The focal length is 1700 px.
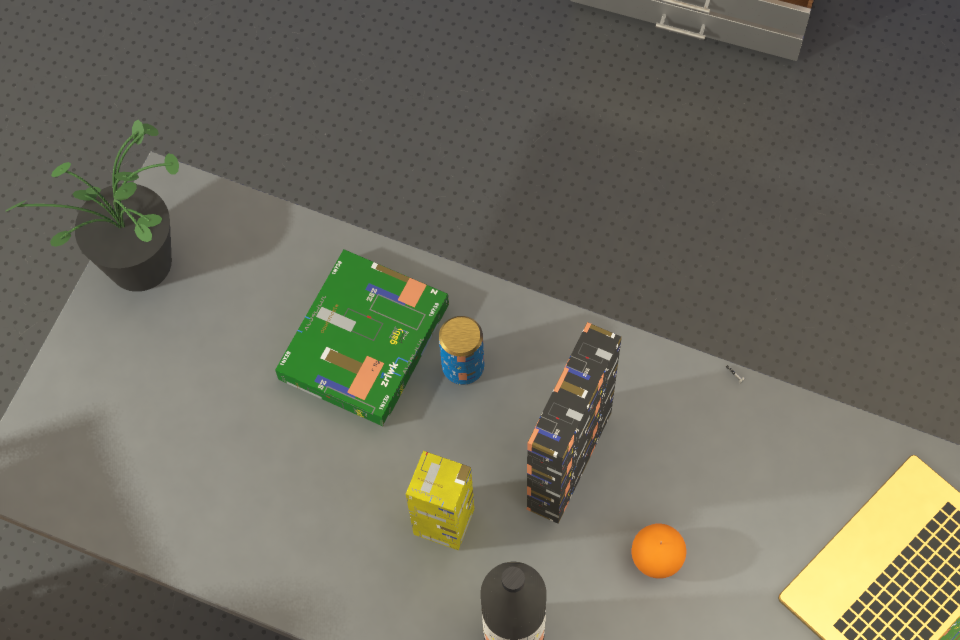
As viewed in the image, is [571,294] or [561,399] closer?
[561,399]

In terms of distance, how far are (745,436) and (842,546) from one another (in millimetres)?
220

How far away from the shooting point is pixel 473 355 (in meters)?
2.54

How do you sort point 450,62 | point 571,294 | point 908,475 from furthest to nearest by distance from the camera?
point 450,62
point 571,294
point 908,475

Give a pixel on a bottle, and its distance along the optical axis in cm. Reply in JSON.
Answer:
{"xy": [513, 603], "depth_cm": 221.6}

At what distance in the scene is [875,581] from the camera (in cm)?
248.2

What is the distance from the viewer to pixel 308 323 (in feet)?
8.65

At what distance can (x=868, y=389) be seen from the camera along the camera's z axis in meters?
3.32

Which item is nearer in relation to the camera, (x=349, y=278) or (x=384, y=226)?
(x=349, y=278)

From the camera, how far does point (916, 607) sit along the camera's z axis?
2464 millimetres

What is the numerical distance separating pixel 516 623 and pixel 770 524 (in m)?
0.49

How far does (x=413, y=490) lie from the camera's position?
7.746 feet

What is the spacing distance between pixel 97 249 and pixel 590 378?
808 millimetres

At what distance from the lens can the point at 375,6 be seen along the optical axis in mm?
3703

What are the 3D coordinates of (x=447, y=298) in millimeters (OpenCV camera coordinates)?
(-51, -34, 2661)

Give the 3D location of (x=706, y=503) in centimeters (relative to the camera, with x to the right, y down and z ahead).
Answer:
(33.9, 27.5, 254.8)

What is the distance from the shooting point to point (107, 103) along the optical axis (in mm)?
3619

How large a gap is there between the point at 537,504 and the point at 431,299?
1.222 ft
